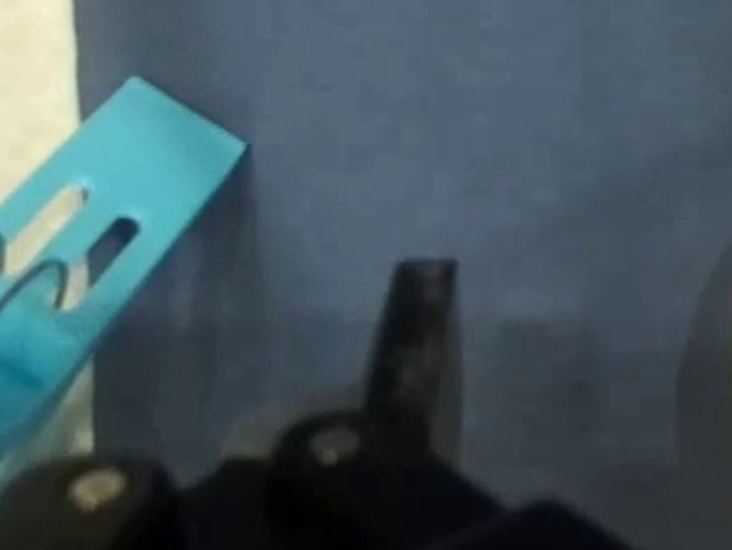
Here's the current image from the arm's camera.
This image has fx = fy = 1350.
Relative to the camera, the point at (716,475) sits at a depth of 23 cm.
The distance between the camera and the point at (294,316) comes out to 23 cm.
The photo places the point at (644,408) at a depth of 23 cm.
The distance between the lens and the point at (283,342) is 23 cm.
